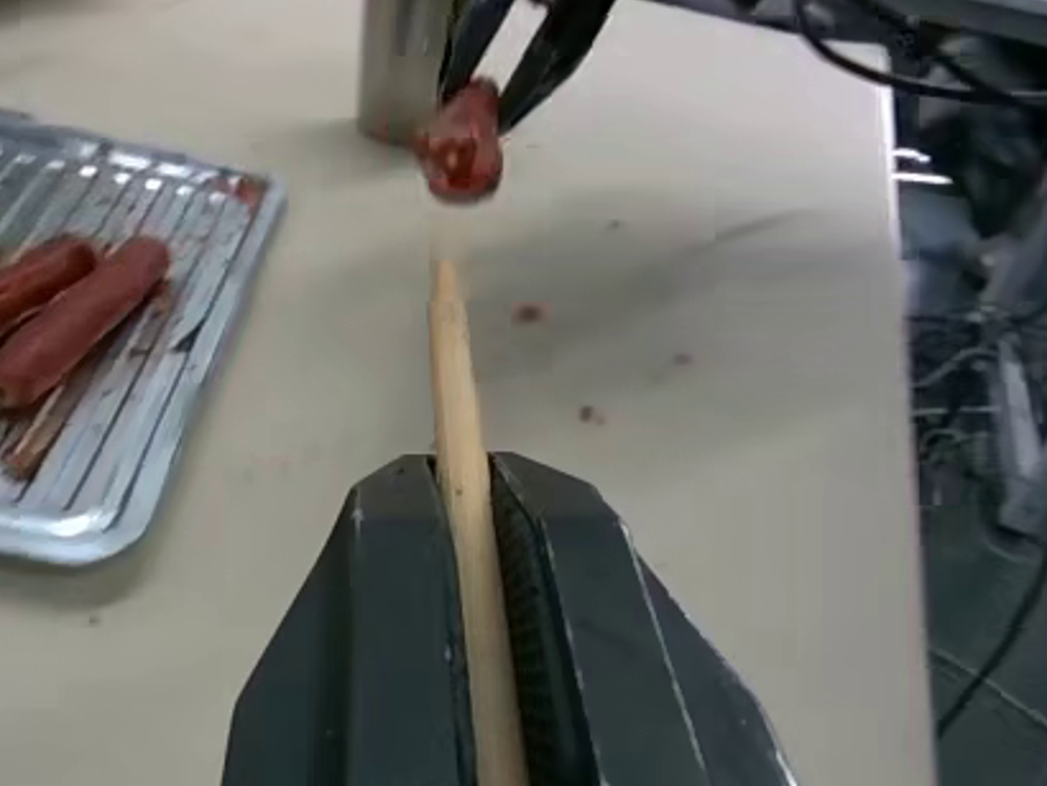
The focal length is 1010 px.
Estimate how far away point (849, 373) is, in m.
0.359
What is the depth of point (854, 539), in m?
0.288
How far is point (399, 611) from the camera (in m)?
0.069
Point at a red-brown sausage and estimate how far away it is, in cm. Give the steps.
Pixel: (458, 144)
Edge pixels: (414, 144), (498, 140)
Size in pixels = sqrt((498 - 414)**2 + (144 - 140)**2) = 84 px
Real size ~ 2.6 cm
Depth = focal length * real size / size in pixels = 1010 * 2.6 / 84 = 31.3 cm
